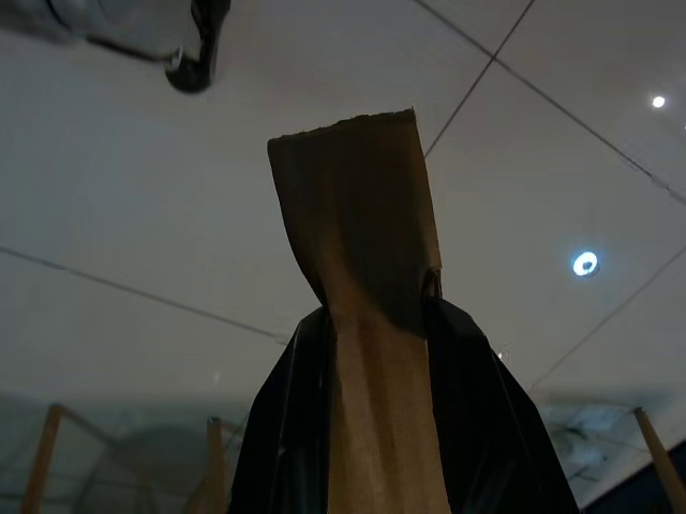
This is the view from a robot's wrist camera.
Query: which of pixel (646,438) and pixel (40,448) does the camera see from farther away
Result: pixel (646,438)
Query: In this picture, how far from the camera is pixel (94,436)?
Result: around 987 mm
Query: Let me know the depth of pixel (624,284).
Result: around 886 mm
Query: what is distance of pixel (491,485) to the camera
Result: around 69 mm
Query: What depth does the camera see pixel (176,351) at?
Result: around 861 mm
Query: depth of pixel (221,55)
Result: around 546 mm
